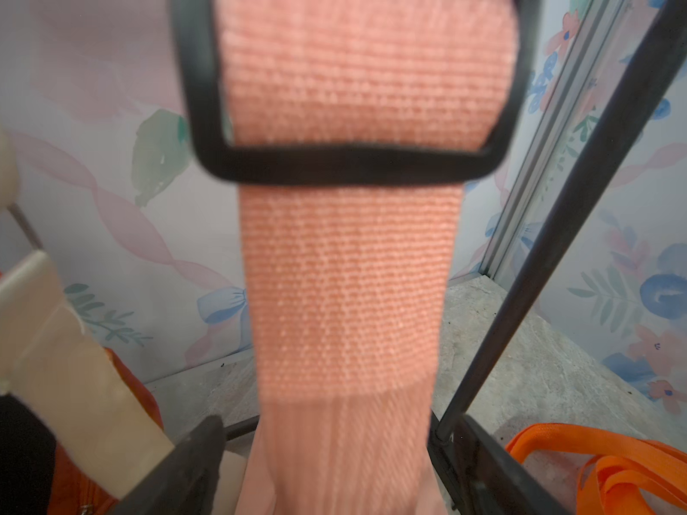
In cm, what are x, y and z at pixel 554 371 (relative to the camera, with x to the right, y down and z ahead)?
(31.8, 16.1, 43.6)

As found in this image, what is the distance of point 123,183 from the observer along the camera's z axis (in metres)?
0.260

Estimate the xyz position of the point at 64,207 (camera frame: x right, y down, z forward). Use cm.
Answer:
(-24.3, -4.0, 24.7)

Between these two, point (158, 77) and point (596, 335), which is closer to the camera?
point (158, 77)

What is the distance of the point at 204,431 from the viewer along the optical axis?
8.1 cm

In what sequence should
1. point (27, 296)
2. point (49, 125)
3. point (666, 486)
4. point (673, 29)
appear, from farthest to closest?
point (666, 486)
point (49, 125)
point (673, 29)
point (27, 296)

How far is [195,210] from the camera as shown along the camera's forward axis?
0.991 ft

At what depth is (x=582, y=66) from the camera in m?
0.444

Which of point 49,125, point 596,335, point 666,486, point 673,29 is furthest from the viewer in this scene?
point 596,335

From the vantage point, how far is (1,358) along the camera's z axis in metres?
0.077

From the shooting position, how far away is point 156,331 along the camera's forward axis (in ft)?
1.140

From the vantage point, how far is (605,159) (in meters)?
0.158

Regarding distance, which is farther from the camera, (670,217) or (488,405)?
(670,217)

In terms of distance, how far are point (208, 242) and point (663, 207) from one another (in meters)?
0.609

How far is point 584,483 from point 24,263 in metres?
0.423

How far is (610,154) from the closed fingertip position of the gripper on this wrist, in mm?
187

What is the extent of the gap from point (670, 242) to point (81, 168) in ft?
2.302

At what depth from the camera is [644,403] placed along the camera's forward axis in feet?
1.342

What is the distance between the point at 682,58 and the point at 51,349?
27.5 centimetres

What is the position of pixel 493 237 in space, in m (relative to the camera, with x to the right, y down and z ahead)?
(0.317, -0.040, 0.615)

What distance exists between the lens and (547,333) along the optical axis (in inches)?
19.57

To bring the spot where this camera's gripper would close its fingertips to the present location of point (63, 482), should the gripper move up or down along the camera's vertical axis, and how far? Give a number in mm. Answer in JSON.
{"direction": "down", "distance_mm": 98}

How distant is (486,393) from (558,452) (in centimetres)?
9.1

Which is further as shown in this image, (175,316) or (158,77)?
(175,316)

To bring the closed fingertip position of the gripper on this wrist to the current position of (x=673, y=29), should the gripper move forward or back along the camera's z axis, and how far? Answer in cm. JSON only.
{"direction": "forward", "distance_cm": 3.5}

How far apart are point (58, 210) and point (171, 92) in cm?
13.7

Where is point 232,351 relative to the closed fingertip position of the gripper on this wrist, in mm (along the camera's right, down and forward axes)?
(-163, 78, 327)
